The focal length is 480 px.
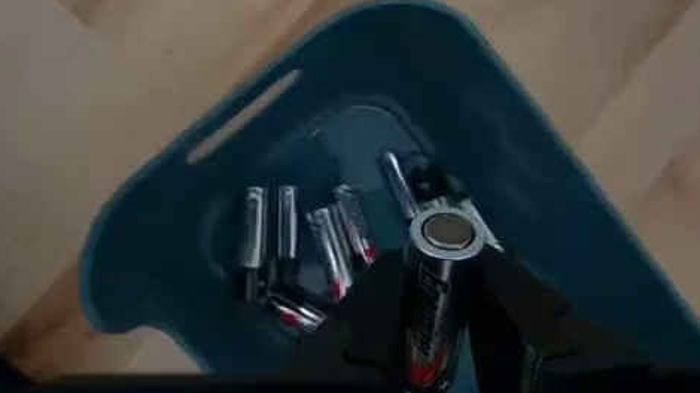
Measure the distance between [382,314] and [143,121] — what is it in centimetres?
17.8

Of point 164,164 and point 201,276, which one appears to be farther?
point 201,276

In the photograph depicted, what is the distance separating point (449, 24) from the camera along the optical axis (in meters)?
0.148

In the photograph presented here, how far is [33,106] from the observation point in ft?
0.691

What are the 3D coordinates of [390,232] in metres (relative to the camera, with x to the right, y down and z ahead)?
(0.020, 0.017, 0.228)

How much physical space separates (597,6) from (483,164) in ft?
0.355

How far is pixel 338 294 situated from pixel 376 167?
0.060 m

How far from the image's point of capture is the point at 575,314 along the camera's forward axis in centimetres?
7.0

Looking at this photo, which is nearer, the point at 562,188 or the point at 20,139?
the point at 562,188

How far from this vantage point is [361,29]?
155 mm

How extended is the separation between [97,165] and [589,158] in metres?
0.231

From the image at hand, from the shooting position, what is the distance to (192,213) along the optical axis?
20.4cm

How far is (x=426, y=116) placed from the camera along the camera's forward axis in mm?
215

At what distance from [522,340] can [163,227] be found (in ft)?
0.482

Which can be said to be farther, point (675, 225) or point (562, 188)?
point (675, 225)

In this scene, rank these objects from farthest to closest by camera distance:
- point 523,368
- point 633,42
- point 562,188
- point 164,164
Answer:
1. point 633,42
2. point 562,188
3. point 164,164
4. point 523,368

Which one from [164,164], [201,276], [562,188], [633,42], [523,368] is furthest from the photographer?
[633,42]

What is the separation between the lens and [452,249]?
8.5 cm

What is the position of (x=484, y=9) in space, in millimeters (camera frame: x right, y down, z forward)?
(65, -90, 225)

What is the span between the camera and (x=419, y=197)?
0.730 feet

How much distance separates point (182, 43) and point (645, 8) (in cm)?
22.6

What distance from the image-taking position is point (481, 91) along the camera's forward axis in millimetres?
168

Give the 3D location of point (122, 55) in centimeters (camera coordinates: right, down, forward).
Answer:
(-9.8, -6.1, 21.2)
